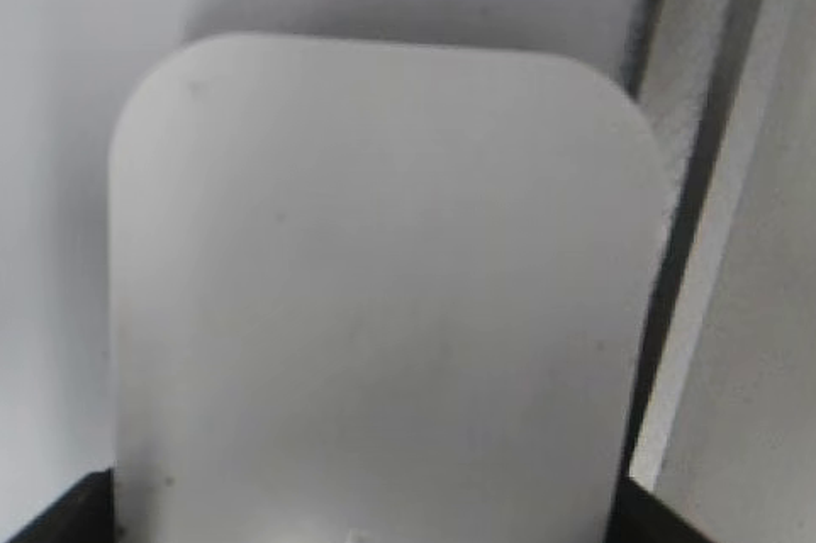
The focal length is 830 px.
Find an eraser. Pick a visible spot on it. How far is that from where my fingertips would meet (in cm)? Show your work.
Where the fingertips would meet: at (345, 522), depth ≈ 12.1 cm
Eraser: at (375, 413), depth ≈ 9.6 cm
Forward = object depth - fingertip depth = 9.6 - 12.1 = -2.5 cm
Right of the fingertips ≈ 0.4 cm
Down from the fingertips ≈ -1.8 cm
Distance = √(forward² + right² + down²) = √((-2.5)² + 0.4² + (-1.8)²) = 3.1 cm
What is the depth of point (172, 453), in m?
0.098
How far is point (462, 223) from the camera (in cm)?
9.0
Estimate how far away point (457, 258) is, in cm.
9.1
